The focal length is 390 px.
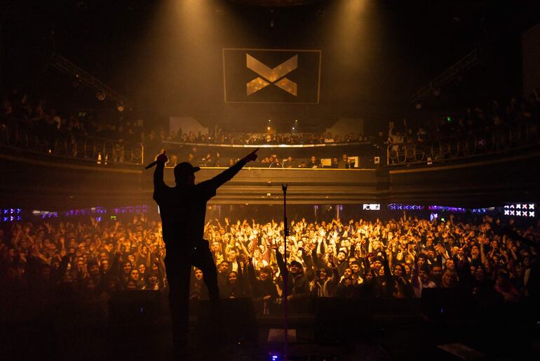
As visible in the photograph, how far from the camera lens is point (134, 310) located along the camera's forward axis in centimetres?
325

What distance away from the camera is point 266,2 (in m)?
9.02

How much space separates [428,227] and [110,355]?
29.3ft

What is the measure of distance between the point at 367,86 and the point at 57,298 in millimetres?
11864

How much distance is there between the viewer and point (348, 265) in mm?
6336

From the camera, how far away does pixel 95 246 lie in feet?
26.2

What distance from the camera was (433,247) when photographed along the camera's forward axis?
7789 millimetres

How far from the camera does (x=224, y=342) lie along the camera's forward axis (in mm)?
2883

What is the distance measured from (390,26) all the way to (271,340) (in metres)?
9.13

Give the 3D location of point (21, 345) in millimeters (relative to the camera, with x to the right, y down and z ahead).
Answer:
(-1776, 1175, 2820)

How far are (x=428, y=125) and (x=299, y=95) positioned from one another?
4374 millimetres

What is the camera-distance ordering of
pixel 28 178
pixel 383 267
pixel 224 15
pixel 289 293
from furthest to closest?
pixel 224 15 → pixel 28 178 → pixel 383 267 → pixel 289 293

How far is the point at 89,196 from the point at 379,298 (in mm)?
8091

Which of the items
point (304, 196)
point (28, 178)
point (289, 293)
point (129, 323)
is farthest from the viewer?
point (304, 196)

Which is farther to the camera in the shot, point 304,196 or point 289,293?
point 304,196

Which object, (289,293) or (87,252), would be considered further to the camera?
(87,252)

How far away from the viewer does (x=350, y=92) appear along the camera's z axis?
13.7 meters

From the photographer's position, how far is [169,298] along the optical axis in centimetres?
251

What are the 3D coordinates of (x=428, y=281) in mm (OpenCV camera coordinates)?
(2381, 1519, 5918)

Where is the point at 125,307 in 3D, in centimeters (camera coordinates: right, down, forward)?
(-118, 104, 323)

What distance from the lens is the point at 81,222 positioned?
10867 millimetres

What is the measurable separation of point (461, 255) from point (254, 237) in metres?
4.22

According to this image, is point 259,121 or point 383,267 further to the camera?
point 259,121
